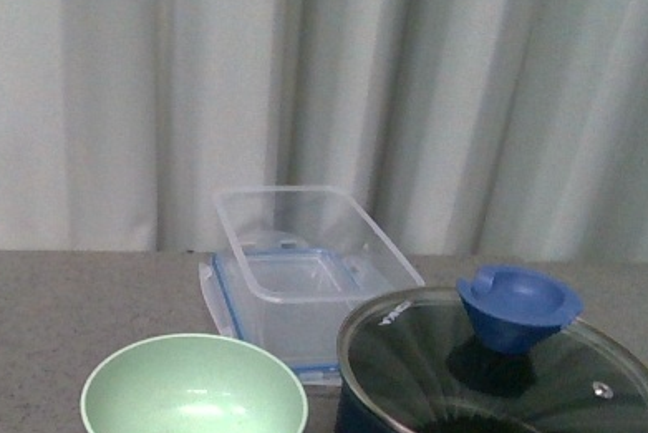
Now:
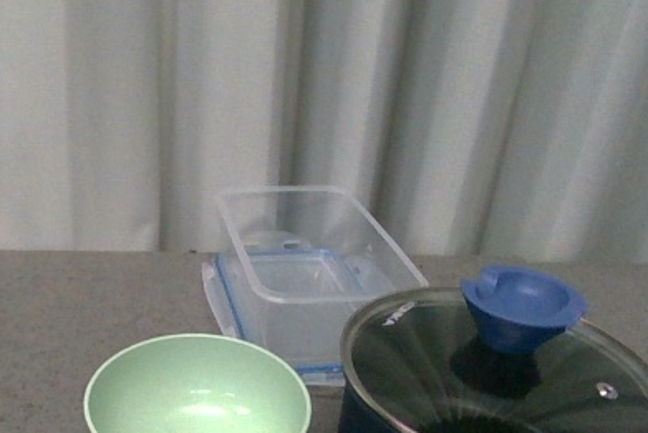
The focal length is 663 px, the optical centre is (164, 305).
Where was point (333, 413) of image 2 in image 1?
[331, 413]
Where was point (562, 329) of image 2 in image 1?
[558, 328]
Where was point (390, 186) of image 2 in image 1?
[387, 186]
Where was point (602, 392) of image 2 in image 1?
[597, 391]
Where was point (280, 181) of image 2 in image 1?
[278, 181]
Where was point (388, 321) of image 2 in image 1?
[385, 320]
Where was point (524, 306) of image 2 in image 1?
[520, 305]
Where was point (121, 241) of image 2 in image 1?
[119, 241]
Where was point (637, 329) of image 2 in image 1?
[633, 328]
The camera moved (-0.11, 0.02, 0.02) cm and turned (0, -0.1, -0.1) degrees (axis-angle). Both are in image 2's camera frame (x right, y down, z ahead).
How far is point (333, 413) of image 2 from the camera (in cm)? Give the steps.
Match in image 1: (331, 413)
Lens distortion: small
With the camera's turn undone = (331, 413) rotated by (0, 0.1, 0.1) degrees = (332, 413)
Shift in x = 332 - 333 = -1 px, too small to triangulate
Depth ≈ 48.2 cm
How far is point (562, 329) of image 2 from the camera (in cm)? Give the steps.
Match in image 1: (558, 328)
Lens distortion: small
With the camera's turn undone = (558, 328) rotated by (0, 0.1, 0.1) degrees = (560, 329)
Shift in x = 560 - 562 = -2 px, too small to triangulate
Depth ≈ 32.2 cm
